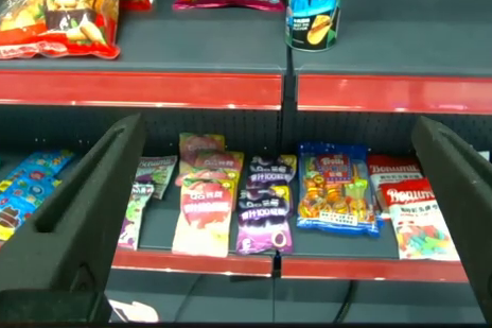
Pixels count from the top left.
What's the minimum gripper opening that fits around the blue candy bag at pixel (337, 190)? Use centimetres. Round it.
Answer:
It measures about 15 centimetres.
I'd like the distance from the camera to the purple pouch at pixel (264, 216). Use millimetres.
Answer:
716 millimetres, roughly.
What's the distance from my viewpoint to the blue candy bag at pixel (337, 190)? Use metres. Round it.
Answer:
Its depth is about 0.74 metres.
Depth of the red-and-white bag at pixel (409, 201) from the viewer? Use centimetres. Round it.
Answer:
Approximately 72 centimetres.
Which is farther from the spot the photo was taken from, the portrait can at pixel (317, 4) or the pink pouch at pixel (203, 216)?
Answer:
The pink pouch is farther.
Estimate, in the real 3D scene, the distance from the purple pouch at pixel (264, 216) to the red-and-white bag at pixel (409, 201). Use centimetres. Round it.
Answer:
Close to 30 centimetres.
